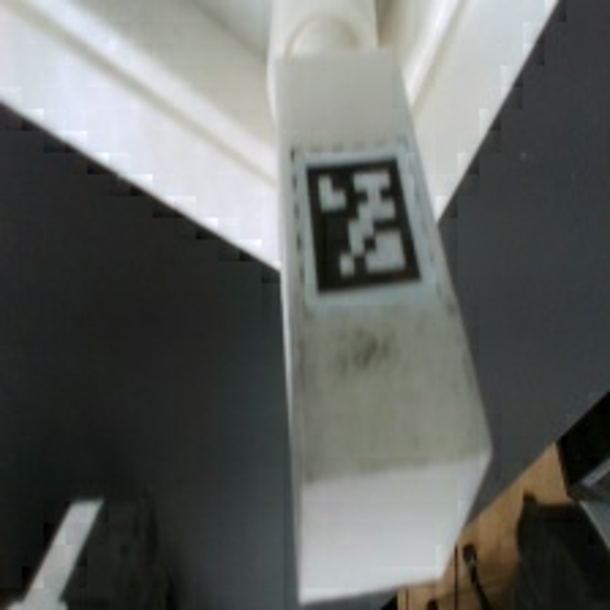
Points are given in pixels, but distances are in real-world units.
[request] Judging from the image, how far is pixel [398, 363] from pixel [93, 333]?
[reply] I'd say 203 mm.
[request] Please determine whether pixel [197, 325] is closer to the camera than pixel [279, 548]. Yes or no?
[reply] yes
[request] What's the range from the camera to pixel [205, 396]?
[reply] Roughly 251 mm.
[request] Pixel [6, 83] vs pixel [398, 363]: is the first one nearer the camera? Yes or no?
[reply] no
